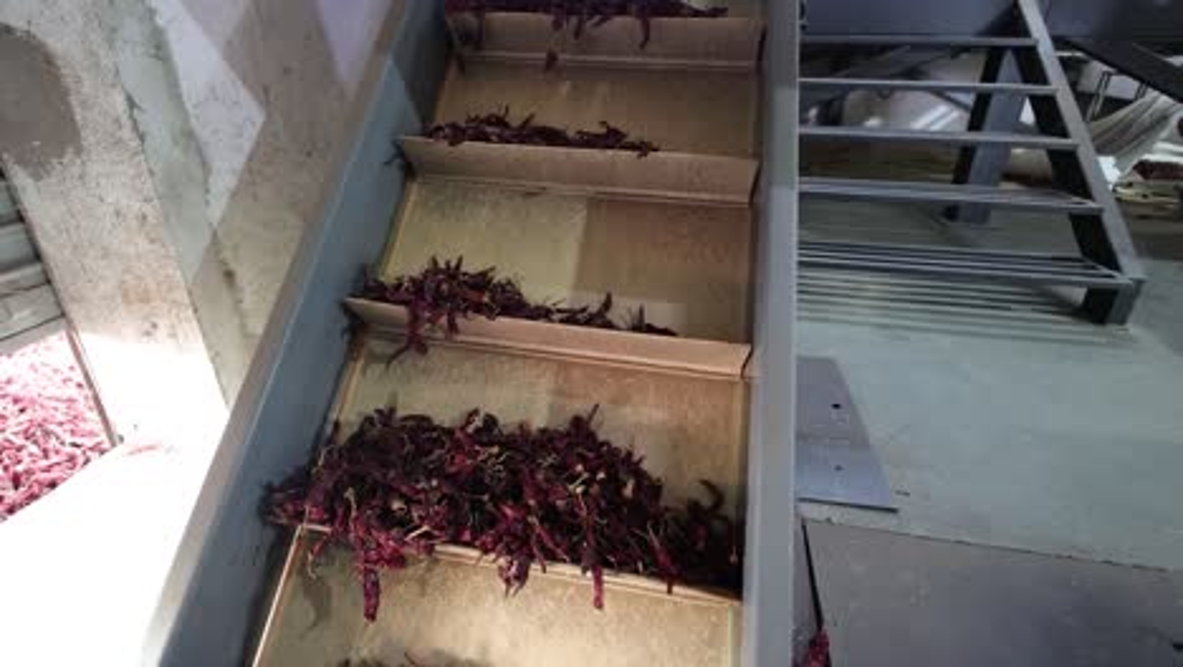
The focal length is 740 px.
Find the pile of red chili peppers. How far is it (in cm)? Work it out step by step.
Location: (506, 501)
Edges: (274, 491), (739, 531)
Size in the image = √((739 − 274)² + (531 − 491)²) = 467 px
Physical size ≈ 54.8 cm
Distance = focal length × physical size ÷ size in the image = 740 × 54.8 ÷ 467 = 86.8 cm
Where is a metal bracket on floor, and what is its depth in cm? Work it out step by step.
Location: (835, 443)
Edges: (805, 357), (855, 506)
Size in the image = √((855 − 805)² + (506 − 357)²) = 157 px
Physical size ≈ 29.1 cm
Distance = focal length × physical size ÷ size in the image = 740 × 29.1 ÷ 157 = 137.2 cm
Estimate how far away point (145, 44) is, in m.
1.10
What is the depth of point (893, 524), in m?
1.22
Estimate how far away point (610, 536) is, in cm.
84.0
